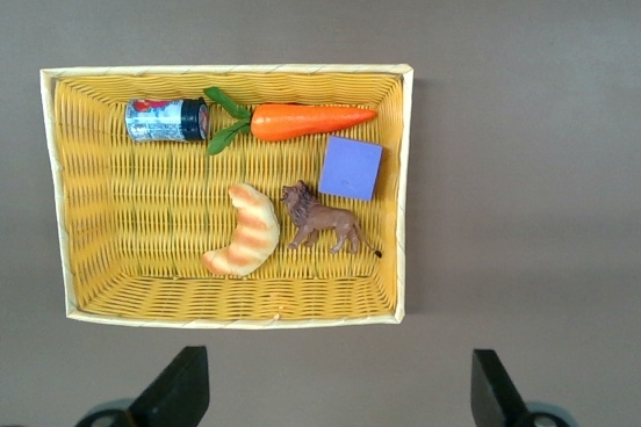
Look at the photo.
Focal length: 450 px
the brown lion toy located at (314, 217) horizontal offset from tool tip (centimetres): left: 6
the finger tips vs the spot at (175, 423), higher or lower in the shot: higher
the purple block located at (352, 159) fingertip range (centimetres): 34
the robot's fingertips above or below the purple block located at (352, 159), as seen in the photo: below
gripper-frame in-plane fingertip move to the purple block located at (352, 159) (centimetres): left: 1 / up: 6
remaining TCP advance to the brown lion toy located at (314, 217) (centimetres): 37
